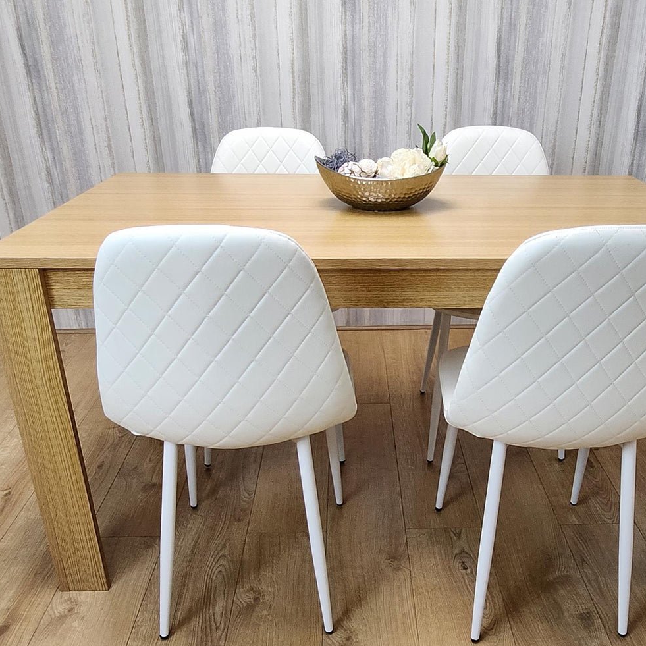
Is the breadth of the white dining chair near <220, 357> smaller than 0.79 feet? Nope
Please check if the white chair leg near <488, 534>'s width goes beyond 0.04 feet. Yep
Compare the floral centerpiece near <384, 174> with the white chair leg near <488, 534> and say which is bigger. The white chair leg
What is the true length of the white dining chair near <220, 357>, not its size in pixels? 2.6 feet
